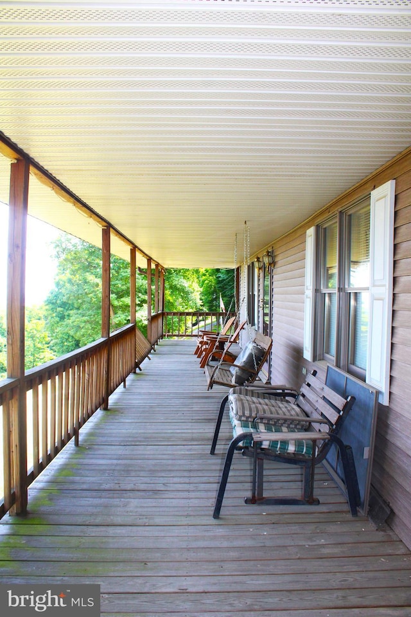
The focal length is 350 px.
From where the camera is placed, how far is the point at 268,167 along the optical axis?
2.59 m

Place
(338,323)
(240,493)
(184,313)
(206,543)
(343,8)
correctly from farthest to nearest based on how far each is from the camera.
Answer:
1. (184,313)
2. (338,323)
3. (240,493)
4. (206,543)
5. (343,8)

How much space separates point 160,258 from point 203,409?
20.6 feet

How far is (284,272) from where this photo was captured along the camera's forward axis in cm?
557

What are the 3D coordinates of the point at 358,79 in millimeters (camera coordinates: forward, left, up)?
(1542, -665, 999)

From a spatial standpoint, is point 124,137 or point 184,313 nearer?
point 124,137

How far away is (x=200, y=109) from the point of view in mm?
1801

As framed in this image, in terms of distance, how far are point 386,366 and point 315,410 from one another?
72 cm

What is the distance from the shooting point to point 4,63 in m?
1.45

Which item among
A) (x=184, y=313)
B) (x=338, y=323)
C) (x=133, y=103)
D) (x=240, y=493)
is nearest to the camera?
(x=133, y=103)

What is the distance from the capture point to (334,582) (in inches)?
71.9

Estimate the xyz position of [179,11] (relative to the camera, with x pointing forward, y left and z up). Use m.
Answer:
(1.23, 0.09, 1.03)

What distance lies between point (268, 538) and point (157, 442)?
1639mm

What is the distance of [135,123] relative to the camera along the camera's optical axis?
1.94 m

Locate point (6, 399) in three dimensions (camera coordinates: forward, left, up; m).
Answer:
(2.16, 1.22, -0.55)

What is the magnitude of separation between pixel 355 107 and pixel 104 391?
3.96m

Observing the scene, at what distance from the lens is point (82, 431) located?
3811mm

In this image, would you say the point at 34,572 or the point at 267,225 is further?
the point at 267,225

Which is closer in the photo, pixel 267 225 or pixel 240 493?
pixel 240 493

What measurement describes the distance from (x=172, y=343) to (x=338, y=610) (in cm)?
972

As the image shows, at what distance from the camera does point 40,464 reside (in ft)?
8.64

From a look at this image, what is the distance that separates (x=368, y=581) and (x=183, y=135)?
2.63 meters

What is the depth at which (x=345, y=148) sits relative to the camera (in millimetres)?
2225
